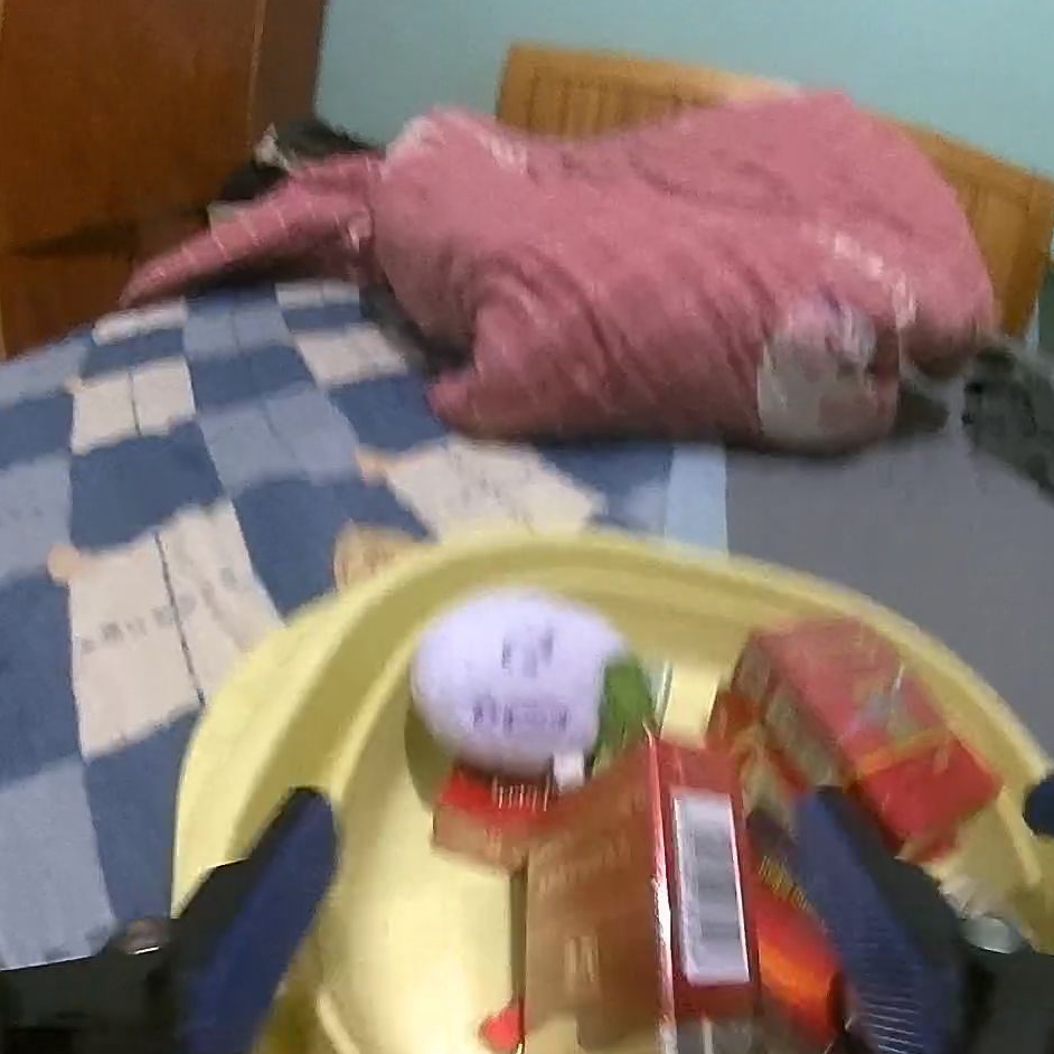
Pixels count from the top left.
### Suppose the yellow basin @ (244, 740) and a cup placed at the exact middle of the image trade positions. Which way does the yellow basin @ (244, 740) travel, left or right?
Right.

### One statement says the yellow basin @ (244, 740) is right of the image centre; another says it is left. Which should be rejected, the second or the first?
The first.

